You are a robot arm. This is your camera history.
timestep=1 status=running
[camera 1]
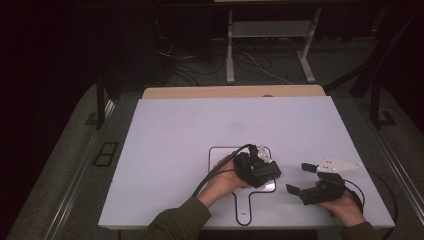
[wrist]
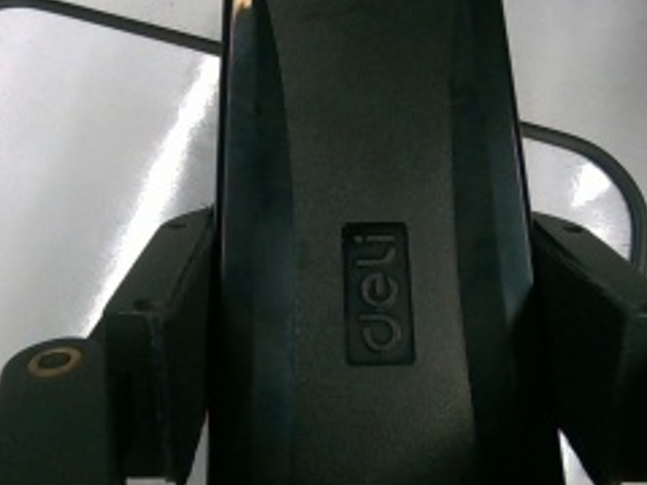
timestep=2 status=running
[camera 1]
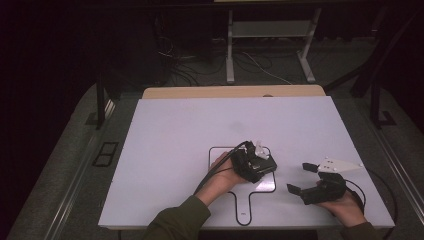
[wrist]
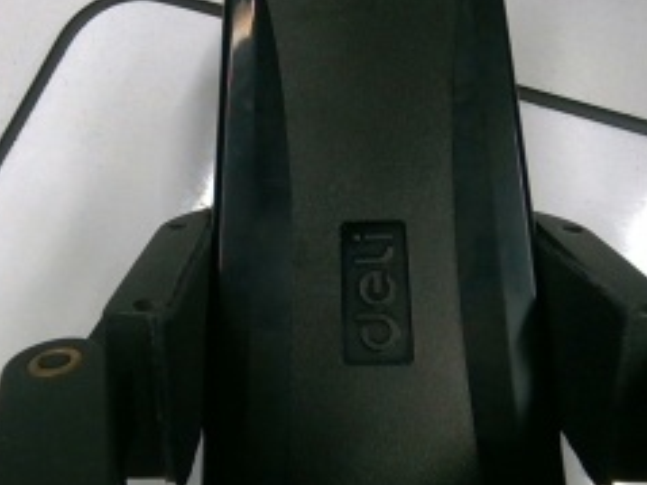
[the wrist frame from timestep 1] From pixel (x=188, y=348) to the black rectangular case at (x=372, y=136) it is 3.9 centimetres.
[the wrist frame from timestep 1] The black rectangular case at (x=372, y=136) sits 8.6 centimetres from the camera.
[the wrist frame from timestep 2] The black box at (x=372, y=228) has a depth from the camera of 8.3 centimetres.
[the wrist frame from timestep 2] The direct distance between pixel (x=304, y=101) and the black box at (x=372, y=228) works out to 2.2 centimetres.
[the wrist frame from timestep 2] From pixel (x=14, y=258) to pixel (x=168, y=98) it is 5.0 centimetres.
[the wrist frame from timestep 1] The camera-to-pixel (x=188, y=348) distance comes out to 7.3 centimetres.
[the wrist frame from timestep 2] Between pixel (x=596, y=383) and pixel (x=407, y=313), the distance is 2.4 centimetres.
